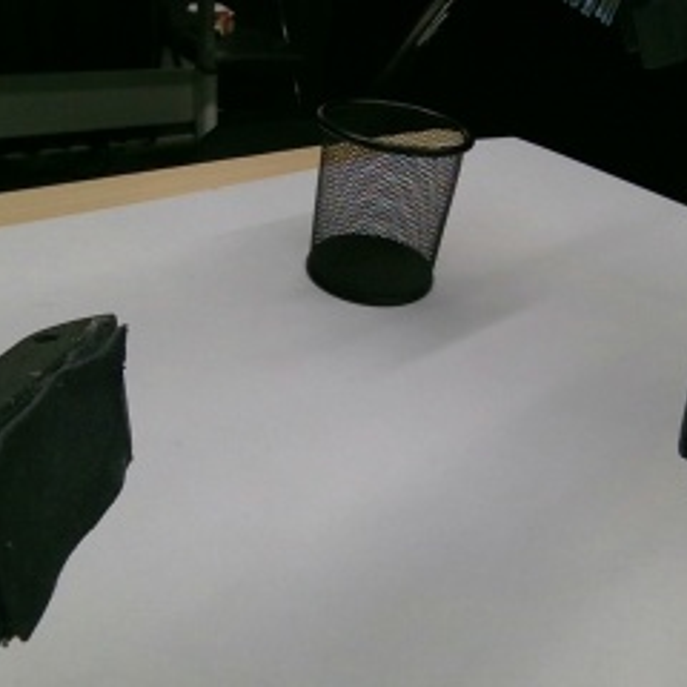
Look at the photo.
**Distance of the cup from the lens in m? Just the number.**
0.317

**Please, the length of the cup in m? Just the number.**
0.128

**Before I do anything, I need to know how wide the cup is. Give it in m. Just the number.**
0.077

